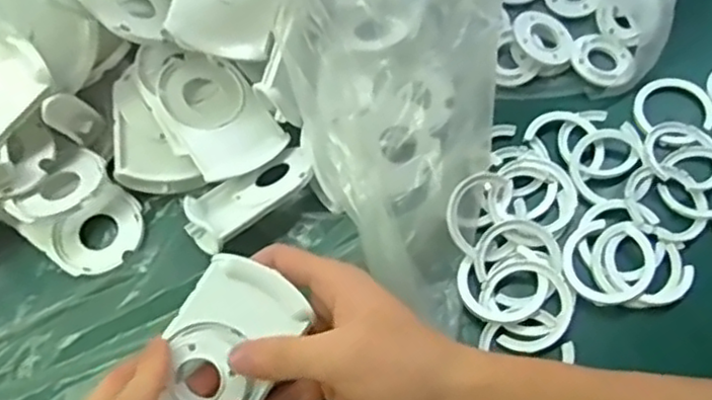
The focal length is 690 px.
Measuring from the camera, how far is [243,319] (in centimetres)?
34.5

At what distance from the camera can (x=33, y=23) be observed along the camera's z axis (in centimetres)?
41.4

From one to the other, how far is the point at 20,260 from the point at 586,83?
37.8 centimetres

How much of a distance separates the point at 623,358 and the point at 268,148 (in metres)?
0.246

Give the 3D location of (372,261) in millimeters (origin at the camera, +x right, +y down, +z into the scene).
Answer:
(10, 34, 385)

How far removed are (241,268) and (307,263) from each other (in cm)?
3.2

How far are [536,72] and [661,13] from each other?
0.293ft

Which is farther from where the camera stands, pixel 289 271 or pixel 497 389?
pixel 289 271

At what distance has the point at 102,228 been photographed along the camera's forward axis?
449 millimetres

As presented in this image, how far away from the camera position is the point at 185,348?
343mm

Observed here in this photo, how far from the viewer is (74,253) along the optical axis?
1.453 ft

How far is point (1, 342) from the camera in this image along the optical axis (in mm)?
423

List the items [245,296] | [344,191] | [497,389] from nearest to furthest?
[497,389], [245,296], [344,191]

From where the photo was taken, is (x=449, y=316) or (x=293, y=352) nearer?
(x=293, y=352)

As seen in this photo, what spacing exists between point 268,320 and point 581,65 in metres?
0.268

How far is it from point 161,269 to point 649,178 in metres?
0.302

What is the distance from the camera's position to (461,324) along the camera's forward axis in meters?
0.391

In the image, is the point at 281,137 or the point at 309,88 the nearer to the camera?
the point at 309,88

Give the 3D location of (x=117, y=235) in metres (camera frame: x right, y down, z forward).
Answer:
(-0.146, 0.022, 0.446)

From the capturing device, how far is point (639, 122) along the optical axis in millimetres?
436

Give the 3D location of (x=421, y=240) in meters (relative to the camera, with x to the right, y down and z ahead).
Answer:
(0.039, 0.024, 0.400)

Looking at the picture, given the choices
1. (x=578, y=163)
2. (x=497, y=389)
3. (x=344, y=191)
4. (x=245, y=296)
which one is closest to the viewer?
(x=497, y=389)

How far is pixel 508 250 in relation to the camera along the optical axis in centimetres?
40.1
